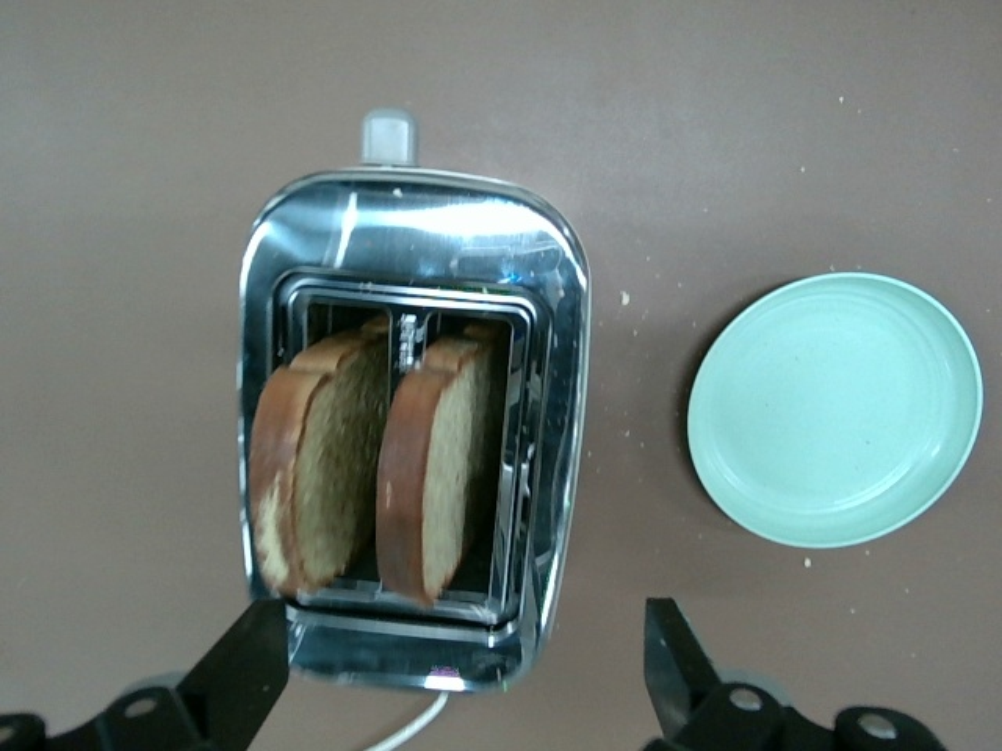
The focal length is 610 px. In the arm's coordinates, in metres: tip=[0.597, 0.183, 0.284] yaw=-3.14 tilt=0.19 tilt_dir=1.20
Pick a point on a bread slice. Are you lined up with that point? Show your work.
Bread slice: pixel (321, 407)
Going straight down, the gripper lands at: (499, 461)
Gap right in the image ≈ -0.068 m
Gap up in the image ≈ 0.032 m
Image right, in the arm's axes = (cos(yaw), sin(yaw)) = (cos(-3.14), sin(-3.14)) = (-1.000, -0.002)
Image up, in the arm's axes = (-sin(yaw), cos(yaw)) = (0.002, -1.000)
Move = gap right * image right + gap up * image up = -0.068 * (-1.000, -0.002) + 0.032 * (0.002, -1.000) = (0.068, -0.032) m
Target = tip + move = (0.597, 0.183) + (0.068, -0.032) = (0.665, 0.151) m
Distance to move = sqrt(0.068^2 + (-0.032)^2) = 0.075 m
Lined up (within 0.02 m)? 0.075 >= 0.02, so no
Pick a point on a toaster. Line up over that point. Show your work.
Toaster: pixel (436, 251)
Going straight down, the gripper lands at: (499, 461)
Gap right in the image ≈ -0.024 m
Gap up in the image ≈ 0.091 m
Image right, in the arm's axes = (cos(yaw), sin(yaw)) = (cos(-3.14), sin(-3.14)) = (-1.000, -0.002)
Image up, in the arm's axes = (-sin(yaw), cos(yaw)) = (0.002, -1.000)
Move = gap right * image right + gap up * image up = -0.024 * (-1.000, -0.002) + 0.091 * (0.002, -1.000) = (0.024, -0.091) m
Target = tip + move = (0.597, 0.183) + (0.024, -0.091) = (0.621, 0.092) m
Distance to move = sqrt(0.024^2 + (-0.091)^2) = 0.094 m
Lined up to begin with (within 0.02 m)? 0.094 >= 0.02, so no
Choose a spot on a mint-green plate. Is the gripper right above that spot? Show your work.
Mint-green plate: pixel (836, 399)
Going straight down, the gripper lands at: (499, 461)
Gap right in the image ≈ 0.227 m
Gap up in the image ≈ -0.025 m (measured parallel to the ground, though from here the point appears above the landing spot)
Image right, in the arm's axes = (cos(yaw), sin(yaw)) = (cos(-3.14), sin(-3.14)) = (-1.000, -0.002)
Image up, in the arm's axes = (-sin(yaw), cos(yaw)) = (0.002, -1.000)
Move = gap right * image right + gap up * image up = 0.227 * (-1.000, -0.002) + (-0.025) * (0.002, -1.000) = (-0.227, 0.025) m
Target = tip + move = (0.597, 0.183) + (-0.227, 0.025) = (0.370, 0.208) m
Distance to move = sqrt((-0.227)^2 + 0.025^2) = 0.228 m
Lined up (within 0.02 m)? 0.228 >= 0.02, so no
